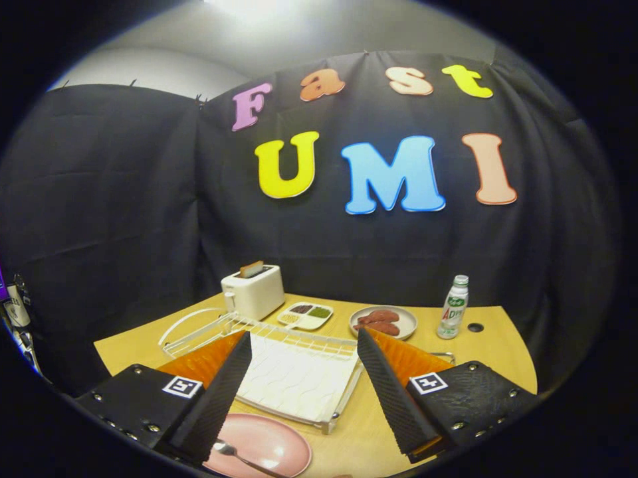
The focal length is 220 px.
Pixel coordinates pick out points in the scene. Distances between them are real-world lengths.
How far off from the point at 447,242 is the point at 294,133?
2.517ft

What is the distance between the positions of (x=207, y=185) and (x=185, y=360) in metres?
1.172

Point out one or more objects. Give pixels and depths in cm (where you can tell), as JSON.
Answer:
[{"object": "white divided dish", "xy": [305, 315], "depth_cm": 63.9}, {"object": "pink plate", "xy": [266, 446]}, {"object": "white toaster", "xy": [254, 291], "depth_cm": 63.1}, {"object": "white dish rack", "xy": [300, 379], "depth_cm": 35.3}, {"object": "wooden table", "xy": [492, 344]}, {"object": "metal spoon", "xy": [237, 455]}]

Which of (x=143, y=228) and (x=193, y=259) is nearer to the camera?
(x=143, y=228)

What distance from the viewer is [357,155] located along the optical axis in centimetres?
73.4

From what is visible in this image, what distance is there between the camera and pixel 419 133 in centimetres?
63.6

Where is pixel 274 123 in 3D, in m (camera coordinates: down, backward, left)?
(-0.611, -0.850, 0.196)

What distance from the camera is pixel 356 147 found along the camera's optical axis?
0.732 m

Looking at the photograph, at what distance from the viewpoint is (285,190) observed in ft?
2.828

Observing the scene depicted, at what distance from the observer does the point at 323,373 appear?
1.228 feet

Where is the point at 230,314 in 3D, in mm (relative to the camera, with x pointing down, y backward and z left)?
(256, -572, 260)

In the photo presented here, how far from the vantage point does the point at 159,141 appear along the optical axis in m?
0.792

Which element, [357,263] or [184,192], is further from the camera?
[184,192]

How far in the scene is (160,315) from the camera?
0.826 m

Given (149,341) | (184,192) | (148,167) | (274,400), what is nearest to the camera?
(274,400)

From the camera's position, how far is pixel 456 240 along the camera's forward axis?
63.4cm

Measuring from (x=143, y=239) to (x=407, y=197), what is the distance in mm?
1136

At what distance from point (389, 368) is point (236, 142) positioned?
1.153 metres
